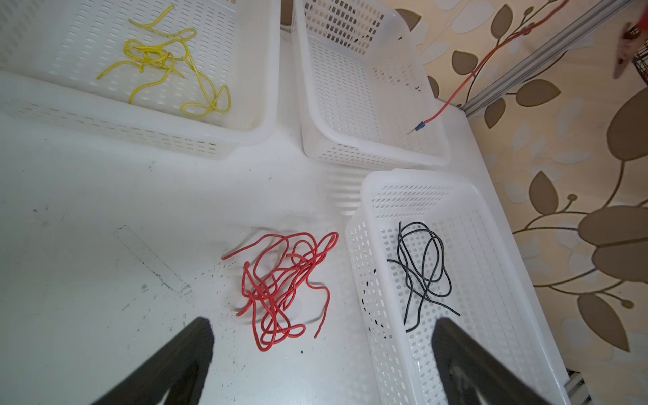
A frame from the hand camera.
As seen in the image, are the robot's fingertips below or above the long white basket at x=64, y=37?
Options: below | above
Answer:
below
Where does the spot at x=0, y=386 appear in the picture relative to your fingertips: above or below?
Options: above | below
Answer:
below
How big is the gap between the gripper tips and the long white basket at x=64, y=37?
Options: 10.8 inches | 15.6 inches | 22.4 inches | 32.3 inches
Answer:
15.6 inches
